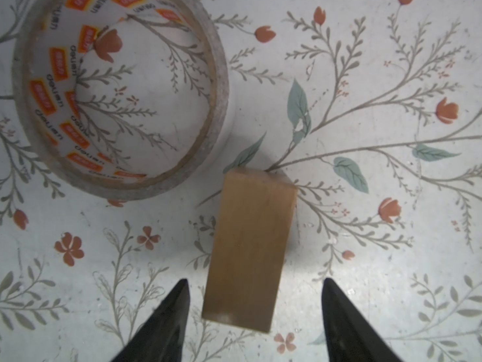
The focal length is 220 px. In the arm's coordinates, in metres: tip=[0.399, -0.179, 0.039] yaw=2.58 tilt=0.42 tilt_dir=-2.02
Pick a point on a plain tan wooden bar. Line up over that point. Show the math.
Plain tan wooden bar: pixel (249, 241)
Spot straight below the gripper: (253, 293)
Error right in the image ≈ -0.001 m
Error up in the image ≈ 0.022 m
Image right, in the arm's axes = (cos(yaw), sin(yaw)) = (cos(2.58), sin(2.58)) = (-0.846, 0.533)
Image up, in the arm's axes = (-sin(yaw), cos(yaw)) = (-0.533, -0.846)
Move = error right × image right + error up × image up = -0.001 × (-0.846, 0.533) + 0.022 × (-0.533, -0.846) = (-0.011, -0.019) m
New position = tip + move = (0.399, -0.179) + (-0.011, -0.019) = (0.388, -0.198) m
Distance to move = √((-0.011)² + (-0.019)²) = 0.022 m
Lined up to begin with (within 0.02 m)? 0.022 ≥ 0.02, so no
